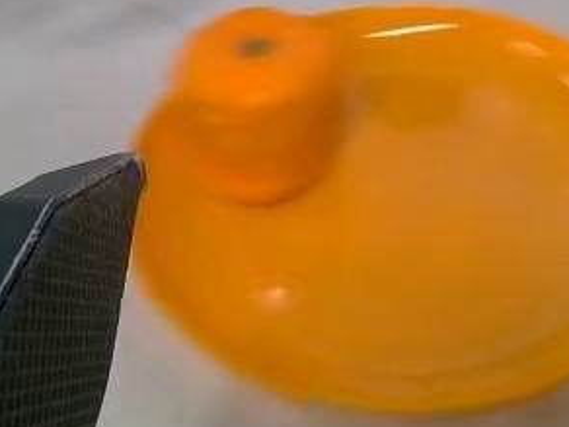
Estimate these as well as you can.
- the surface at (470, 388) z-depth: 21 centimeters
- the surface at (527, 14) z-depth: 37 centimeters
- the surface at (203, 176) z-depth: 29 centimeters
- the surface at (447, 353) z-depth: 23 centimeters
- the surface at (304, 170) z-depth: 28 centimeters
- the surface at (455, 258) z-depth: 26 centimeters
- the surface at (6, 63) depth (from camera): 38 centimeters
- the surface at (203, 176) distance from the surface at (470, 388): 13 centimeters
